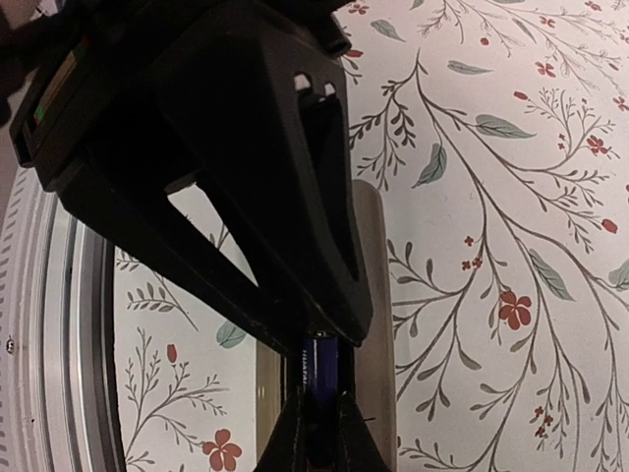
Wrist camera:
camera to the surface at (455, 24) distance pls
That's 17.8 cm.
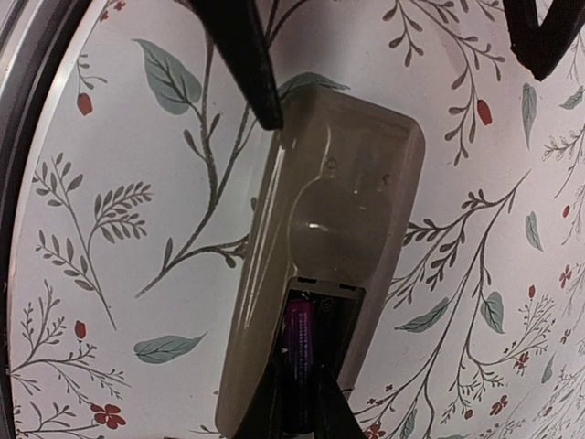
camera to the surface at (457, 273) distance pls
That's 12.1 cm.
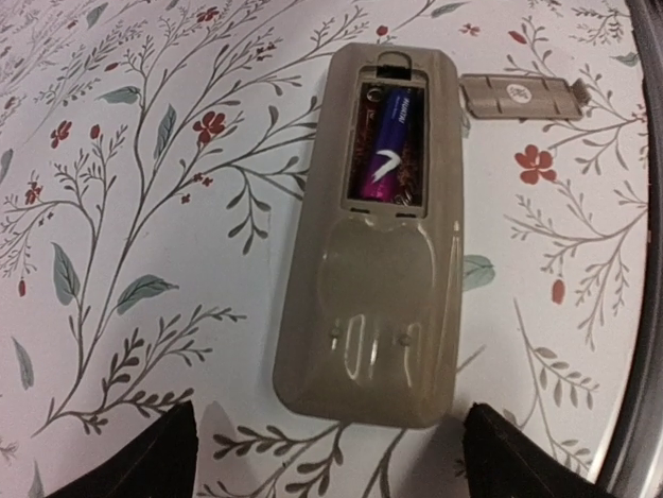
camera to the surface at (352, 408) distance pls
That's 8.5 cm.
